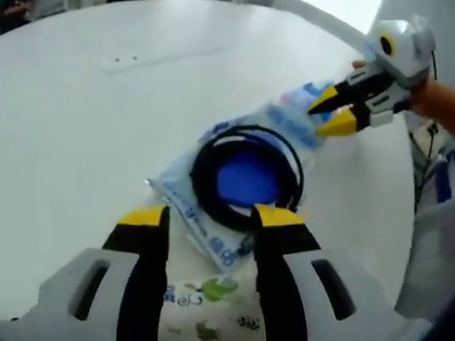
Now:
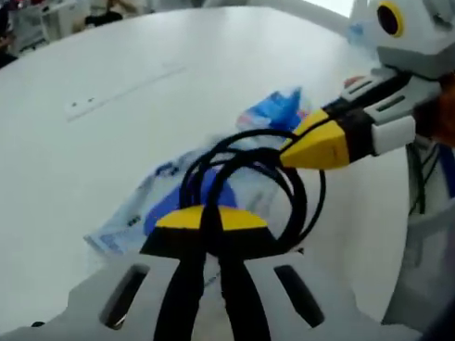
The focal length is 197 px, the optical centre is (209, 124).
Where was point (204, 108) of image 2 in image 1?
[245, 85]
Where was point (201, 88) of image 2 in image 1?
[241, 68]
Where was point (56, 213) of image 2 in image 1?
[87, 160]
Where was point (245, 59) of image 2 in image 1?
[276, 52]
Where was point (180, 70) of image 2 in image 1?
[219, 50]
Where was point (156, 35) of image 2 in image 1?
[190, 17]
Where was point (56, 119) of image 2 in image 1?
[92, 71]
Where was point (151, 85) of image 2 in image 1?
[193, 57]
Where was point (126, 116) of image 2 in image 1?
[170, 78]
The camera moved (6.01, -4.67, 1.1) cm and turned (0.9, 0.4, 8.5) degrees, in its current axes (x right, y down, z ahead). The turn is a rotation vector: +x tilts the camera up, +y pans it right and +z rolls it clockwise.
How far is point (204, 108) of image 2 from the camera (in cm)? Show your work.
Same point in image 1: (245, 85)
Lens distortion: small
Corrected for the turn = (245, 85) rotated by (-0.9, -0.4, -8.5) degrees = (238, 83)
Parallax in x = 238 - 204 = 34 px
Pixels from centre = 238 - 209 = 29 px
Depth = (focal length · move right - pixels from centre · move ahead) / parallax = (197 · 6.01 - 29 · 1.1) / 34 = (1183.97 - 31.9) / 34 = 1152.07 / 34 = 33.9 cm
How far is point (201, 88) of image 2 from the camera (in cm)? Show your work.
Same point in image 1: (241, 68)
Lens distortion: small
Corrected for the turn = (241, 68) rotated by (-0.9, -0.4, -8.5) degrees = (231, 67)
Parallax in x = 231 - 201 = 30 px
Pixels from centre = 231 - 209 = 22 px
Depth = (focal length · move right - pixels from centre · move ahead) / parallax = (197 · 6.01 - 22 · 1.1) / 30 = (1183.97 - 24.2) / 30 = 1159.77 / 30 = 38.7 cm
